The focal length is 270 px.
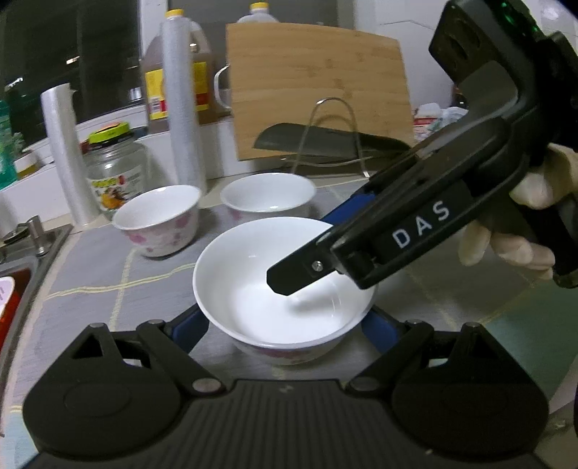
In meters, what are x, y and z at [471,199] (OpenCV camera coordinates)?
(0.058, -0.013, 0.070)

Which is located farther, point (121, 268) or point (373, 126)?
point (373, 126)

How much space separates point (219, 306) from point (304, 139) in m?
0.336

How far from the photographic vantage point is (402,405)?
1.95 inches

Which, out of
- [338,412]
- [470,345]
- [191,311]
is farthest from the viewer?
[191,311]

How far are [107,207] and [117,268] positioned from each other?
0.143 meters

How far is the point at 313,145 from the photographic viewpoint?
0.424 metres

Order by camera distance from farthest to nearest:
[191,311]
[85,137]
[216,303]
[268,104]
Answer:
[85,137], [268,104], [216,303], [191,311]

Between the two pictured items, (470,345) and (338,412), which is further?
(470,345)

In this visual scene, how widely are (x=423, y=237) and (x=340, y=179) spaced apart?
0.415 meters

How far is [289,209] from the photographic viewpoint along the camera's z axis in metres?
0.270

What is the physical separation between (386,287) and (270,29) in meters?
0.444

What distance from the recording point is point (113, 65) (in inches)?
15.93

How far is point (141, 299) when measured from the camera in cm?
23.7

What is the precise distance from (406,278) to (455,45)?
219mm

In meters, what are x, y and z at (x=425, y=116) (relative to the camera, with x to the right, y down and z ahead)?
(0.313, -0.282, 0.501)

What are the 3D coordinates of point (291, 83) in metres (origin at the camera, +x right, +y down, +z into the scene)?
(0.008, -0.264, 0.394)

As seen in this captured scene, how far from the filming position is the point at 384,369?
65 millimetres

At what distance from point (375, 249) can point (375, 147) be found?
1.370 feet

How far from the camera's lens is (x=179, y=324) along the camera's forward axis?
0.355 feet

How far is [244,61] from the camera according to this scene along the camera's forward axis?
0.365 m

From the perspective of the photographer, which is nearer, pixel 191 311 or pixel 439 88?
pixel 191 311

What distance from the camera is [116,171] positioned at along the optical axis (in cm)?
33.0
